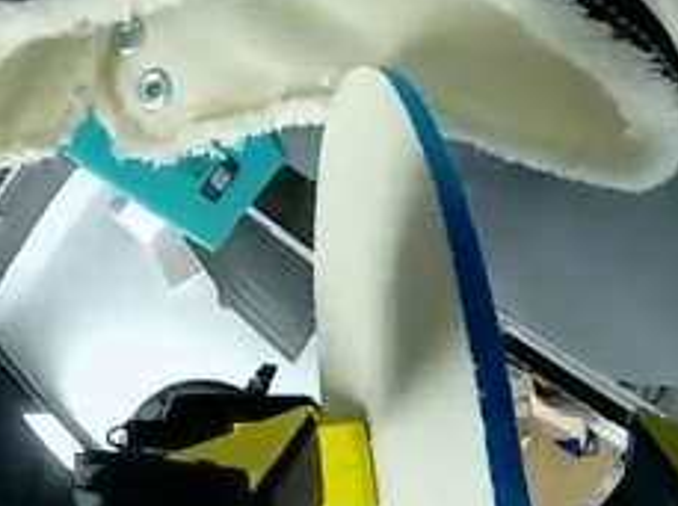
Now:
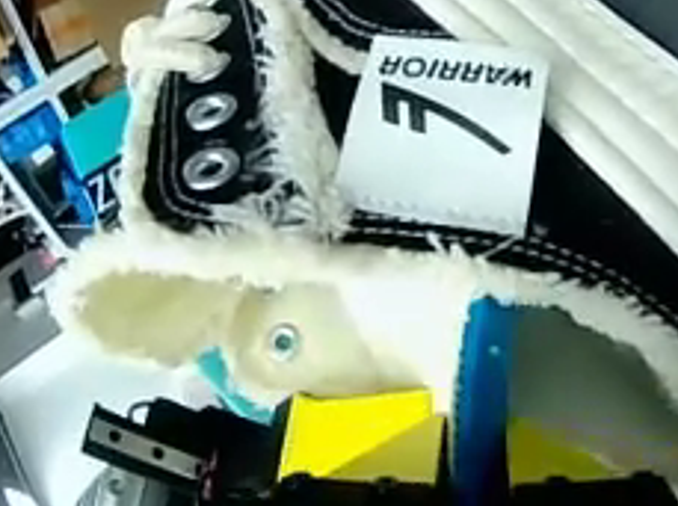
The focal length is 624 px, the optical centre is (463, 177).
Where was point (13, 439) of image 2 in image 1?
[17, 364]
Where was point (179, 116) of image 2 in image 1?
out of view
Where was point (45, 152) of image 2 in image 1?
out of view
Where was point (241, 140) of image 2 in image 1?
out of view
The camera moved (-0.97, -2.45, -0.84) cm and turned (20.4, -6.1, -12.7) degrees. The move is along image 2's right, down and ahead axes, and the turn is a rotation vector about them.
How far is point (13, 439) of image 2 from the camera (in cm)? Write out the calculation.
In image 1: (17, 364)
Lens distortion: too large to triangulate
Depth by eye ≈ 275.0 cm
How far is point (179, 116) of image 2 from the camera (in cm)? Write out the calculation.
In image 1: out of view, so can't triangulate
Depth by eye ≈ 12.2 cm
